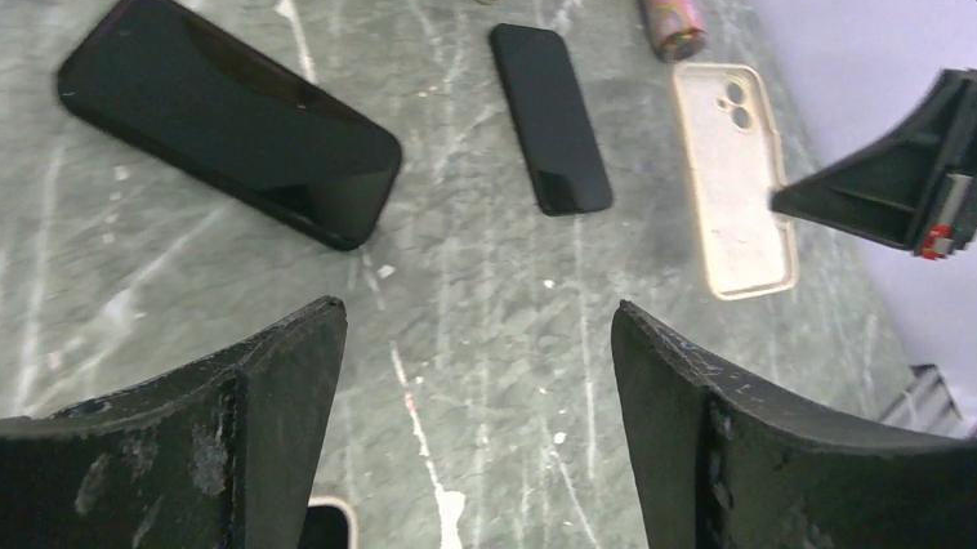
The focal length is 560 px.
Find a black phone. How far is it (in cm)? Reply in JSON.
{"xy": [165, 81], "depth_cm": 25.4}
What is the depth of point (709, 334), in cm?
44.0
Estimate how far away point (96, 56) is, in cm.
24.1
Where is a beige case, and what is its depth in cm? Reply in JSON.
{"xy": [731, 139], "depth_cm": 36.0}
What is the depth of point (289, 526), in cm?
11.1
